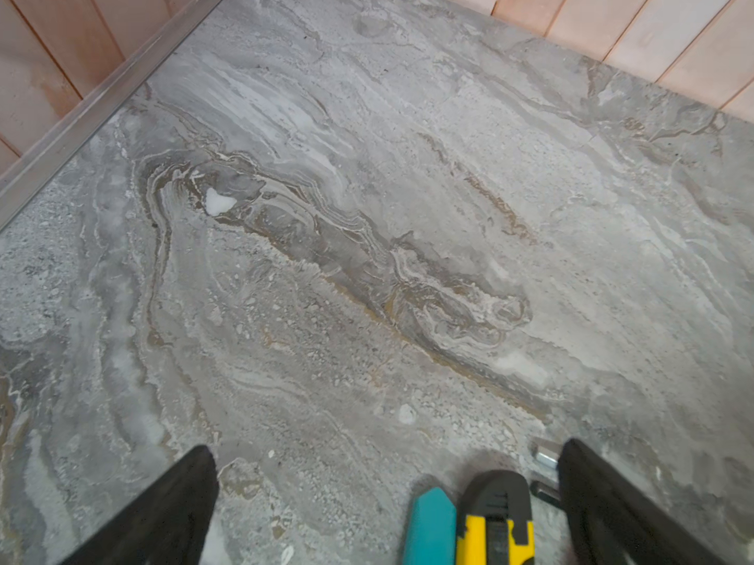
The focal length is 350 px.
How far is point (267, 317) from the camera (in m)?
0.219
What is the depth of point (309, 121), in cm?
28.5
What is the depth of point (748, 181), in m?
0.333
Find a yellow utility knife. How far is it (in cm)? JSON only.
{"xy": [495, 531], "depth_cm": 17.6}
